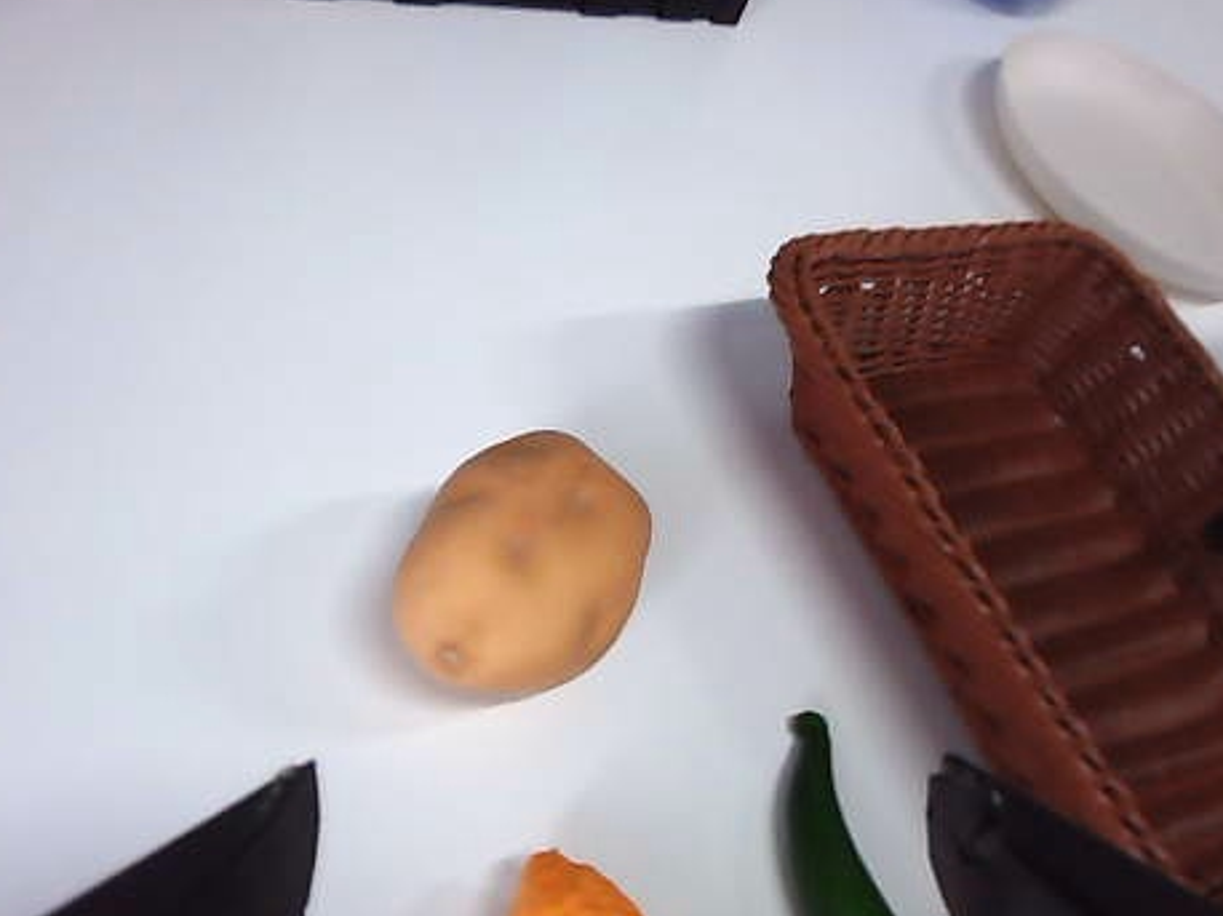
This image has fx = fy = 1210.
Input: In the picture, is the basket at (1008, 449) further left or further right than the potato at (519, 567)?
Output: right
Input: To reach the potato at (519, 567), which is stationary, would the white plate at (1146, 156) move closer to the camera or farther from the camera?
Output: closer
Input: Compared to the potato at (519, 567), does the white plate at (1146, 156) lie to the left or the right in this wrist-camera image?
Output: right
